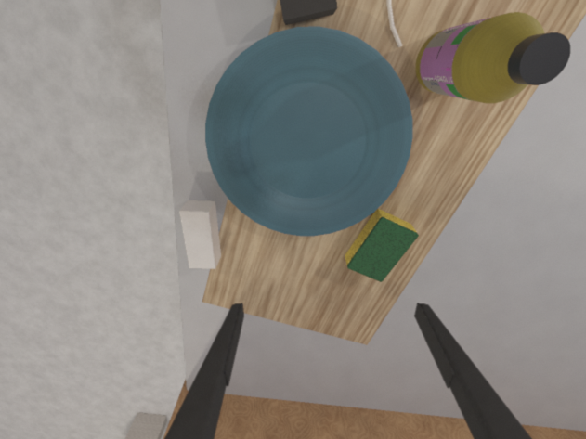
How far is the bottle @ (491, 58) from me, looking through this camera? 0.213 meters
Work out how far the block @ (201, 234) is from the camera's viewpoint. 0.394 meters
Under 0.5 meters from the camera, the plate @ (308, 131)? Yes
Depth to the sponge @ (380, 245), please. 0.397 meters
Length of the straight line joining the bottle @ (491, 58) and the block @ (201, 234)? 0.348 meters
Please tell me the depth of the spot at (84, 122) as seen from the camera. 1.049 meters
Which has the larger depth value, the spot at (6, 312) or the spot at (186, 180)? The spot at (6, 312)
